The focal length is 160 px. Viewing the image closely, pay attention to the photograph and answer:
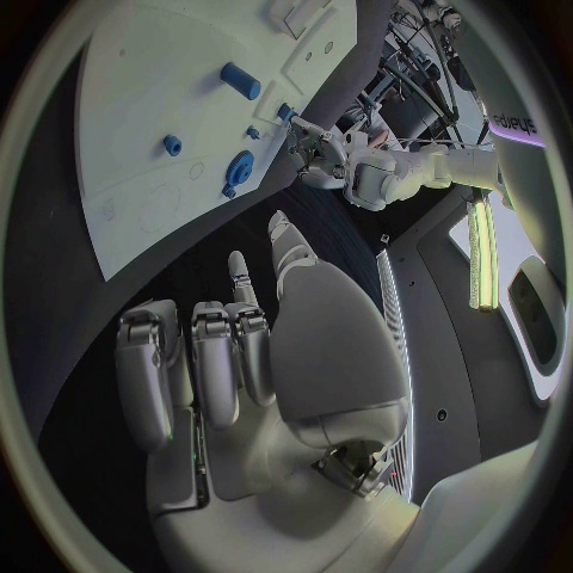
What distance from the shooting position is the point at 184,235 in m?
0.275

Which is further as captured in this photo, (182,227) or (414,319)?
(414,319)

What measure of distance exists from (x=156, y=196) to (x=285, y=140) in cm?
32.5

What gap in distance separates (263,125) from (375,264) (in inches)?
113.28

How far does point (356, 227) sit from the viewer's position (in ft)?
8.555

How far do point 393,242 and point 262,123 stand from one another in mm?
3222

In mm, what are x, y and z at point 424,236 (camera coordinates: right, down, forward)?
(2269, -627, 1927)

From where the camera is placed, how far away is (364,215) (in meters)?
2.531

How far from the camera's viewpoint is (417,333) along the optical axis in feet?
4.153

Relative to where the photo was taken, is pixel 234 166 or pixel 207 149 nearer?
pixel 207 149

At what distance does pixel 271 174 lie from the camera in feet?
1.503

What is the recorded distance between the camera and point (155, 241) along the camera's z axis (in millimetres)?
189

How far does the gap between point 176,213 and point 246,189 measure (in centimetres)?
21.0

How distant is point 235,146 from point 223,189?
0.253ft

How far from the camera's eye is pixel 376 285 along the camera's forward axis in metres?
2.184

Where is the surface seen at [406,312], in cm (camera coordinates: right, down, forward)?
(145.3, 24.5, 154.2)

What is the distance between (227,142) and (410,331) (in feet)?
6.336

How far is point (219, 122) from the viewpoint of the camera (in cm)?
14.3

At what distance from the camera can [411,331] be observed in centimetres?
135.0

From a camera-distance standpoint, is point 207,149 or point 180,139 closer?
point 180,139

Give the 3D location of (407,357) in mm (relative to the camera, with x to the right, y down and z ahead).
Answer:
(1209, 553, 1213)

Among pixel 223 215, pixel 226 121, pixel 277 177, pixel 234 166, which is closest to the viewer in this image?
pixel 226 121

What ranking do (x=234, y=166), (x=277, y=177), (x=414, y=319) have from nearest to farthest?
(x=234, y=166) < (x=277, y=177) < (x=414, y=319)
